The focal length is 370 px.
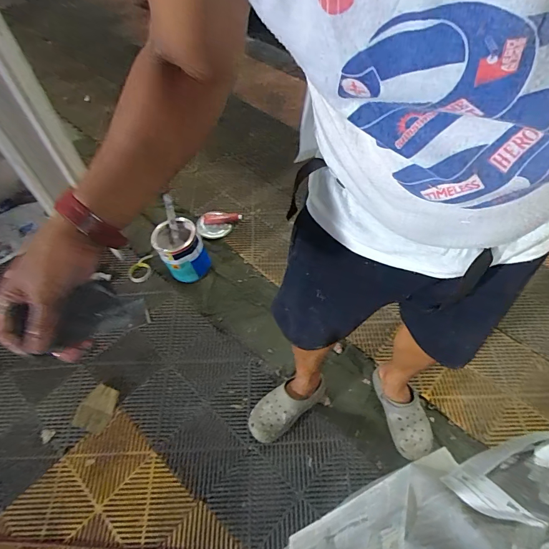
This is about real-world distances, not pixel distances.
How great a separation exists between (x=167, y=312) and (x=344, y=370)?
0.692 m

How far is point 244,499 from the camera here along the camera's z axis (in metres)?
1.043

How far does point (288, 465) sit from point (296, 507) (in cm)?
10.8

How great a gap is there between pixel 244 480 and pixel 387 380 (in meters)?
0.521

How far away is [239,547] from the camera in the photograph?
97.3 cm

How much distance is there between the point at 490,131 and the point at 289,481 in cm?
106.0

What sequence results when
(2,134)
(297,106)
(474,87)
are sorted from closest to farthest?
(474,87)
(2,134)
(297,106)

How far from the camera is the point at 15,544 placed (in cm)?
98.9

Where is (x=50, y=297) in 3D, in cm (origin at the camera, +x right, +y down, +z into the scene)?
(-23.9, 2.5, 39.3)

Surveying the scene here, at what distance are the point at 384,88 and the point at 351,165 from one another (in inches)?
5.25

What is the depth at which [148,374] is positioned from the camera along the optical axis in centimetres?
126.5

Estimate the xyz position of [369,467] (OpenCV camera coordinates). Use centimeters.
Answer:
(27.7, 56.7, 108.2)

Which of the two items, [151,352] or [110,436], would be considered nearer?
[110,436]

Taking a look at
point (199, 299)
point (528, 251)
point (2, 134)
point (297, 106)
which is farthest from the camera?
point (297, 106)

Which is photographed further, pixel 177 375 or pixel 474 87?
pixel 177 375

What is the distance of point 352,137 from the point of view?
1.151 ft

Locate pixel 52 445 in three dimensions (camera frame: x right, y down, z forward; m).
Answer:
(-0.680, 0.524, 1.128)

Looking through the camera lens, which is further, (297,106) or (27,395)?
(297,106)

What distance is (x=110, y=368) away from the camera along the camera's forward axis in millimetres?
1269

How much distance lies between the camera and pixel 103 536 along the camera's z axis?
1002mm

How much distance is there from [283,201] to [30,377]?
126.9 cm

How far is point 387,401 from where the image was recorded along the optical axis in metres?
1.145

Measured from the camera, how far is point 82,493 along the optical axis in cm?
106.7
